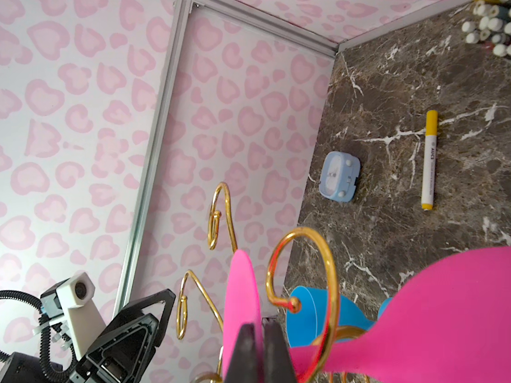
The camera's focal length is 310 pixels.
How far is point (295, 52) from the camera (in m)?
0.818
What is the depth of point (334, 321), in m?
0.105
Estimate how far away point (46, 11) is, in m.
0.643
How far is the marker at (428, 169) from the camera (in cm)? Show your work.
Real size ≈ 14.0 cm
Edge pixels: (426, 210), (432, 110)
Apparent size = sqrt((432 - 426)^2 + (210 - 110)^2) = 100 px
Distance from the camera = focal length * real size / apparent size = 310 * 14.0 / 100 = 43.4 cm
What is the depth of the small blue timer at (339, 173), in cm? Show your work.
Real size ≈ 8.8 cm
Edge pixels: (333, 200), (345, 153)
Apparent size = sqrt((345 - 333)^2 + (200 - 153)^2) = 49 px
Distance from the camera = focal length * real size / apparent size = 310 * 8.8 / 49 = 55.7 cm
